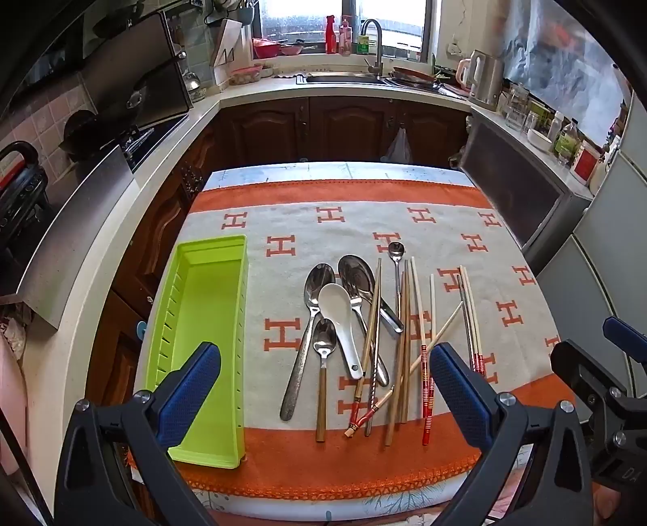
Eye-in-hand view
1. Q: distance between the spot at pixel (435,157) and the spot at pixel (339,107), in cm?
As the crow flies, the spot at pixel (435,157) to the spot at pixel (339,107) is 52.9 cm.
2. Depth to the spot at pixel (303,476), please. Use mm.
From the lens, the spot at pixel (303,476) is about 201 mm away.
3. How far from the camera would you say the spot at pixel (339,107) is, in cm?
The spot at pixel (339,107) is at a depth of 82.2 cm.
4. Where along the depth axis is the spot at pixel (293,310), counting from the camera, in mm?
From the viewpoint of this photo, the spot at pixel (293,310) is 324 mm away.
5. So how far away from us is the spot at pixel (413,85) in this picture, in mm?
Looking through the camera, the spot at pixel (413,85) is about 876 mm away.
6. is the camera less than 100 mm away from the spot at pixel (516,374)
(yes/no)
no
